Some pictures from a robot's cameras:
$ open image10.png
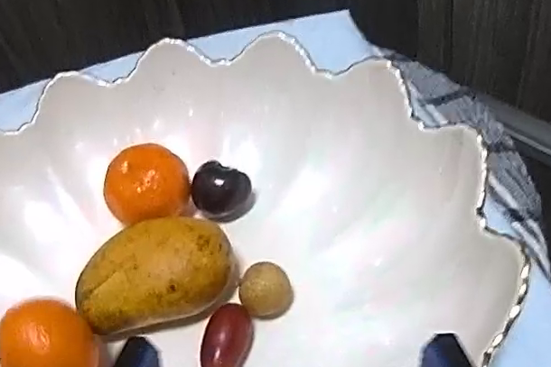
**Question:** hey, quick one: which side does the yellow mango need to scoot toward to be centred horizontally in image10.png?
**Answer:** right

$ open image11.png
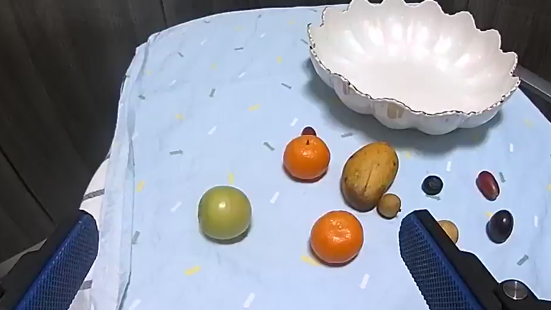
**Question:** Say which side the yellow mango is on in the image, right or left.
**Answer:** right

